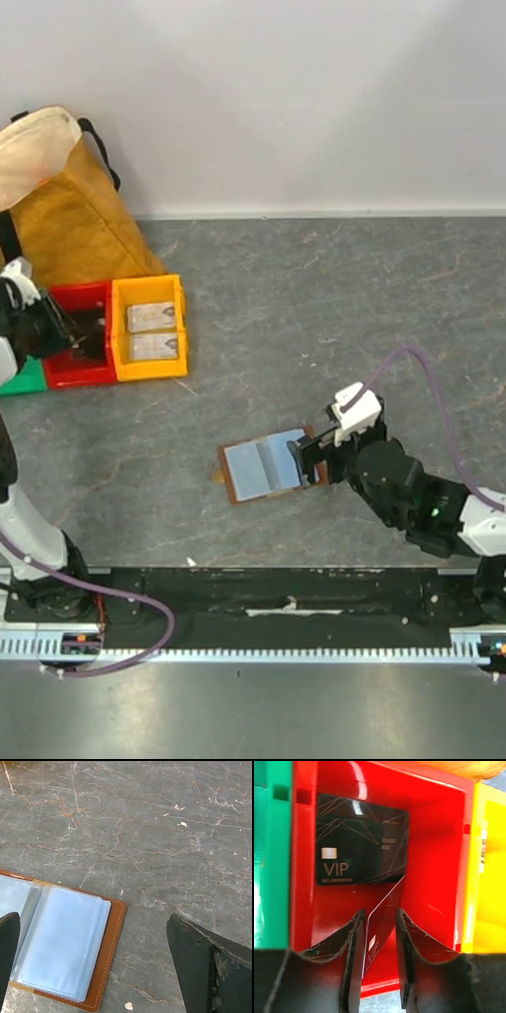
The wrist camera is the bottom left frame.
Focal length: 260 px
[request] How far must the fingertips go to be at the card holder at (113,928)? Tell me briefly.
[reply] Measured from the fingertips, the card holder at (113,928) is 3.9 in away.
